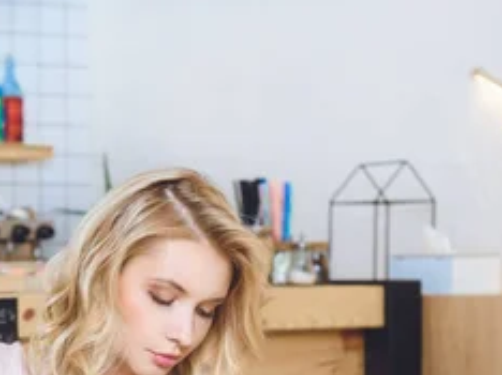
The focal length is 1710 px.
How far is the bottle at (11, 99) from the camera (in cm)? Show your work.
Opposite edges: (10, 55), (13, 143)
Actual size ≈ 31.1 cm
Size in the image = √((13 − 10)² + (143 − 55)²) = 88 px
Depth = focal length × actual size / size in the image = 1710 × 31.1 / 88 = 604.3 cm
